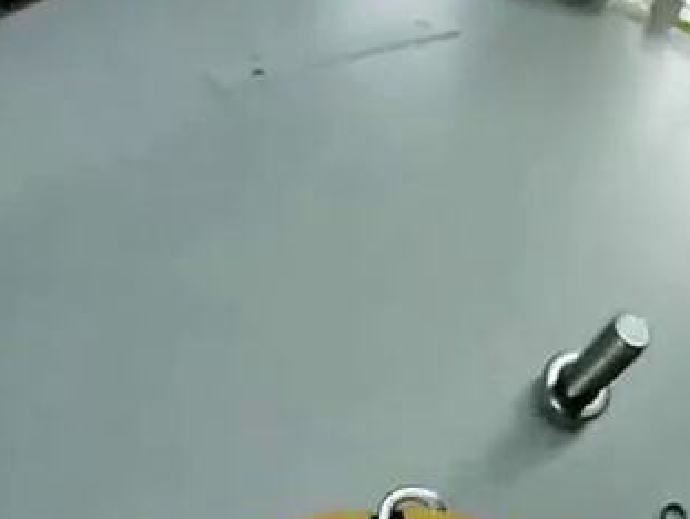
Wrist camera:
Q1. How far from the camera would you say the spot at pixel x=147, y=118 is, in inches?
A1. 13.5 in

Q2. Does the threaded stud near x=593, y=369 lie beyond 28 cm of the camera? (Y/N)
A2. N

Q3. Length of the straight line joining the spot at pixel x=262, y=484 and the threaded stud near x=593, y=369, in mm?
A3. 146 mm

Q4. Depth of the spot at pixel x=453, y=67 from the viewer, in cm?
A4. 43.0 cm

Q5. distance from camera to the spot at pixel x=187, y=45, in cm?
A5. 43.9 cm

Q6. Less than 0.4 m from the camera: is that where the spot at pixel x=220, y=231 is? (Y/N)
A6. Y

